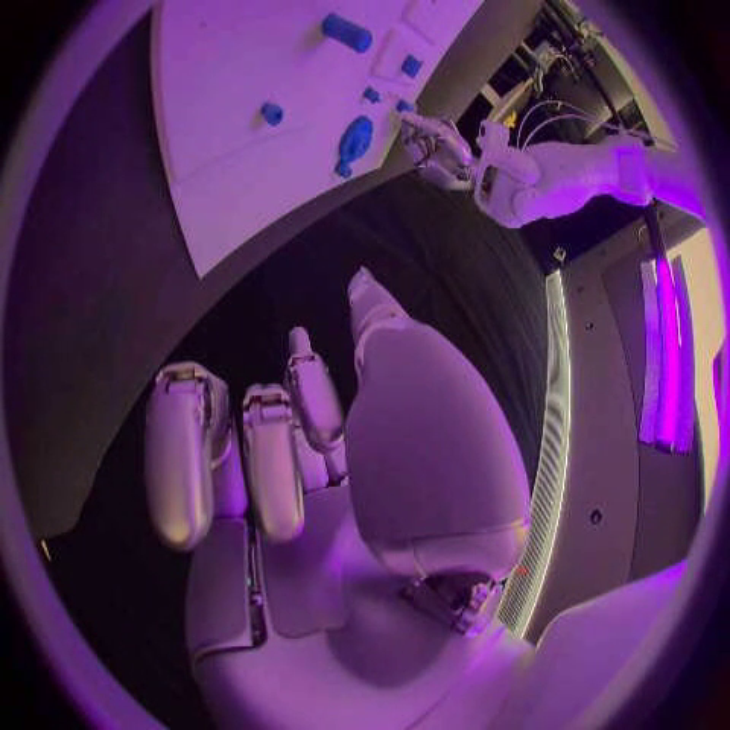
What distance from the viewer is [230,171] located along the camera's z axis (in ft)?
0.423

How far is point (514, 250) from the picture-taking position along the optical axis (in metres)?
1.458

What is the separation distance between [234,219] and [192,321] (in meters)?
0.129

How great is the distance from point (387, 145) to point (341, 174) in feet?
0.458

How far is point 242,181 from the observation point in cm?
14.9

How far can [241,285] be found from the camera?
0.275 meters

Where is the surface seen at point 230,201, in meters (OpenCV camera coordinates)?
(-0.126, -0.128, 0.154)

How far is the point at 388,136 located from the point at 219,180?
0.309 m

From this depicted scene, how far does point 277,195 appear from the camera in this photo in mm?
205

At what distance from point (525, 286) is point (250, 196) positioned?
2.027 meters

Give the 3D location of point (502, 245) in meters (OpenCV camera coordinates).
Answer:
(1.197, -0.795, 1.355)

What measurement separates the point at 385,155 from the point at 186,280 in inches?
15.71

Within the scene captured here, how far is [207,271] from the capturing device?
0.189 meters

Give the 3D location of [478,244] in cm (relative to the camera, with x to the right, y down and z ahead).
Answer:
(81.9, -66.4, 117.9)

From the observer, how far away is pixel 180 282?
0.165 meters

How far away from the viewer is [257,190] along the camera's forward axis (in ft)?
0.573

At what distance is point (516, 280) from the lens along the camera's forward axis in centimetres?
133.0
